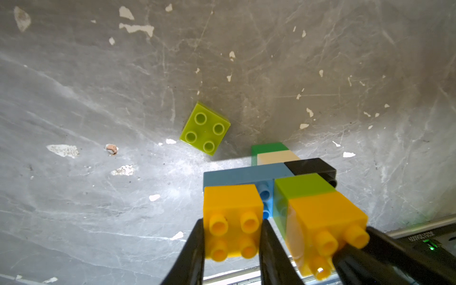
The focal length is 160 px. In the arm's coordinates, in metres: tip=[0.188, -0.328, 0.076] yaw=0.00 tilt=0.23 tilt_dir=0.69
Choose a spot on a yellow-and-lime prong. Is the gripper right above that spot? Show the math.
Yellow-and-lime prong: at (320, 209)
Going straight down, the gripper lands at: (229, 229)
Error right in the picture ≈ 0.045 m
Error up in the picture ≈ 0.021 m
Picture right, in the arm's axes = (cos(yaw), sin(yaw)) = (cos(0.00), sin(0.00)) = (1.000, 0.000)
Picture up, in the arm's axes = (-sin(yaw), cos(yaw)) = (0.000, 1.000)
Move = error right · picture right + error up · picture up = 0.045 · (1.000, 0.000) + 0.021 · (0.000, 1.000) = (0.045, 0.021) m
Target = tip + move = (0.188, -0.328) + (0.045, 0.021) = (0.233, -0.307) m
Length of the move = √(0.045² + 0.021²) = 0.050 m
Lined up (within 0.02 m)? 0.050 ≥ 0.02, so no
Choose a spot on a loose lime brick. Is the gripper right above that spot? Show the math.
Loose lime brick: at (205, 128)
Going straight down, the gripper lands at: (229, 229)
Error right in the picture ≈ -0.010 m
Error up in the picture ≈ 0.046 m
Picture right, in the arm's axes = (cos(yaw), sin(yaw)) = (cos(0.00), sin(0.00)) = (1.000, 0.000)
Picture up, in the arm's axes = (-sin(yaw), cos(yaw)) = (0.000, 1.000)
Move = error right · picture right + error up · picture up = -0.010 · (1.000, 0.000) + 0.046 · (0.000, 1.000) = (-0.010, 0.046) m
Target = tip + move = (0.188, -0.328) + (-0.010, 0.046) = (0.178, -0.282) m
Length of the move = √((-0.010)² + 0.046²) = 0.047 m
Lined up (within 0.02 m)? 0.047 ≥ 0.02, so no
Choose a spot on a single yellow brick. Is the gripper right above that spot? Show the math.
Single yellow brick: at (231, 197)
Going straight down, the gripper lands at: (229, 229)
Error right in the picture ≈ 0.002 m
Error up in the picture ≈ 0.021 m
Picture right, in the arm's axes = (cos(yaw), sin(yaw)) = (cos(0.00), sin(0.00)) = (1.000, 0.000)
Picture up, in the arm's axes = (-sin(yaw), cos(yaw)) = (0.000, 1.000)
Move = error right · picture right + error up · picture up = 0.002 · (1.000, 0.000) + 0.021 · (0.000, 1.000) = (0.002, 0.021) m
Target = tip + move = (0.188, -0.328) + (0.002, 0.021) = (0.190, -0.307) m
Length of the move = √(0.002² + 0.021²) = 0.021 m
Lined up (within 0.02 m)? 0.021 ≥ 0.02, so no
